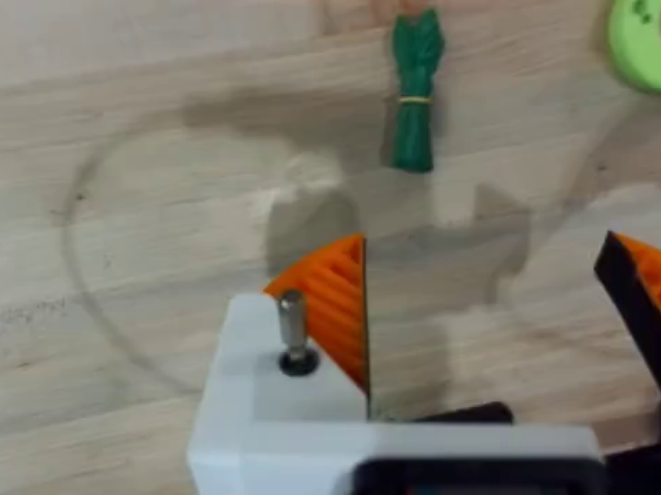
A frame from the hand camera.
<question>Compute the depth of the spot at (171, 359) in camera coordinates.
1: 4.8 centimetres
2: 9.3 centimetres
3: 35.7 centimetres
4: 18.2 centimetres</question>
<answer>3</answer>
<question>Camera distance of the spot at (299, 239)?
1: 63.1 centimetres
2: 113.0 centimetres
3: 35.3 centimetres
4: 202.1 centimetres</question>
<answer>3</answer>
<question>Along the viewing direction, how far away is the dark-green vegetable at pixel (416, 88)?
1: 16.7 centimetres
2: 32.8 centimetres</question>
<answer>2</answer>
<question>Find the depth of the spot at (565, 139).
1: 10.9 centimetres
2: 35.4 centimetres
3: 6.1 centimetres
4: 19.7 centimetres</question>
<answer>2</answer>
<question>How far from the camera would you say the spot at (55, 73) is?
1: 17.0 centimetres
2: 66.1 centimetres
3: 130.3 centimetres
4: 33.5 centimetres</question>
<answer>4</answer>
<question>Estimate depth: the spot at (616, 391).
1: 61.9 centimetres
2: 37.5 centimetres</question>
<answer>2</answer>
<question>How far back from the lens is the spot at (623, 334)?
1: 22.8 centimetres
2: 14.0 centimetres
3: 37.0 centimetres
4: 8.6 centimetres</question>
<answer>3</answer>
<question>What is the Euclidean distance between the spot at (623, 334) and the dark-green vegetable at pixel (416, 88)?
1: 24.4 centimetres
2: 37.4 centimetres
3: 15.9 centimetres
4: 57.3 centimetres</question>
<answer>1</answer>
